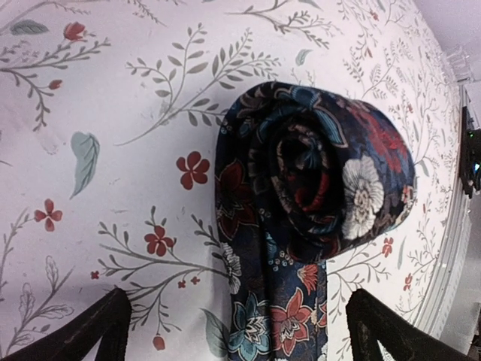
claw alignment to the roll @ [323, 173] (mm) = 26 right / 55 up
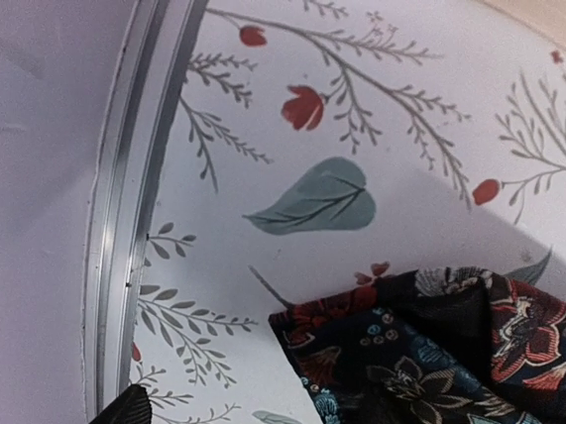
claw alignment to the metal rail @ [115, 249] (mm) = 67 left / 15 up
